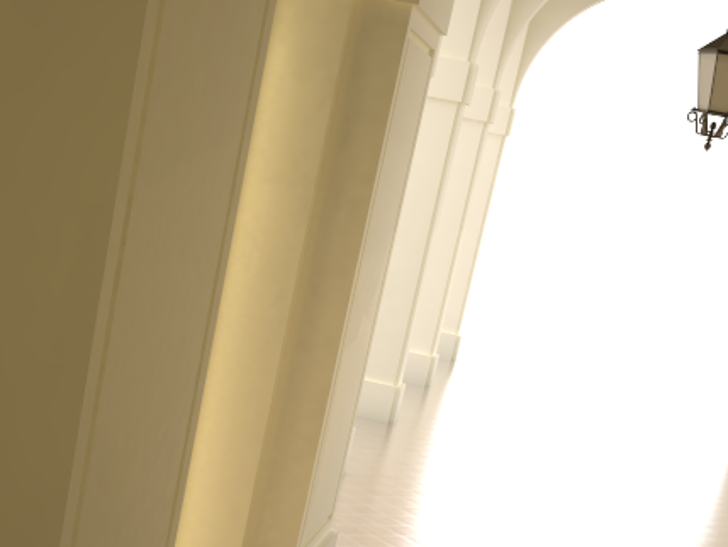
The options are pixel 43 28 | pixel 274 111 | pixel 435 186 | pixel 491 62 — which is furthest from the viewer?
pixel 491 62

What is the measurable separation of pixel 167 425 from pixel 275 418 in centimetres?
358

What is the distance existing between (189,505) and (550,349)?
891 inches

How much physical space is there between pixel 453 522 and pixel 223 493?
190 inches

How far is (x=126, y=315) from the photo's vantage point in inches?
168

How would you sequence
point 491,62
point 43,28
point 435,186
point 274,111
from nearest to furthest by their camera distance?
point 43,28
point 274,111
point 435,186
point 491,62

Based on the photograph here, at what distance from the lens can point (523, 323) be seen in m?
35.5

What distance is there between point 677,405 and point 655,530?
1120 centimetres

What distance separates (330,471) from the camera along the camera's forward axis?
30.3 feet

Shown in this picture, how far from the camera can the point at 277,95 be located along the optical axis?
27.4 ft

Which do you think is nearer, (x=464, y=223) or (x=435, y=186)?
(x=435, y=186)

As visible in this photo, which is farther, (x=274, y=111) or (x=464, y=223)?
(x=464, y=223)

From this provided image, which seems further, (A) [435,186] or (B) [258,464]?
(A) [435,186]

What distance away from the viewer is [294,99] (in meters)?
8.36

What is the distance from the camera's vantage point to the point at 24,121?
13.1 feet

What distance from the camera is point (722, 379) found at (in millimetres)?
31542

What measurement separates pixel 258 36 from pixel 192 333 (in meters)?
0.97

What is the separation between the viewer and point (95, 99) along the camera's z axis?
3968mm

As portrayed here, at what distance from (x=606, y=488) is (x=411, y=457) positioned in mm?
2205

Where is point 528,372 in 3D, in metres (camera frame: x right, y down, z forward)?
(2.75, 1.67, 25.67)

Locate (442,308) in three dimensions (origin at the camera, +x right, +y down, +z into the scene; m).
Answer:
(1.07, 0.50, 21.34)

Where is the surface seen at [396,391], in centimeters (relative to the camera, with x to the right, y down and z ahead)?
(38, 135, 1757)

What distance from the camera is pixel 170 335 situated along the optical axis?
4.79 m
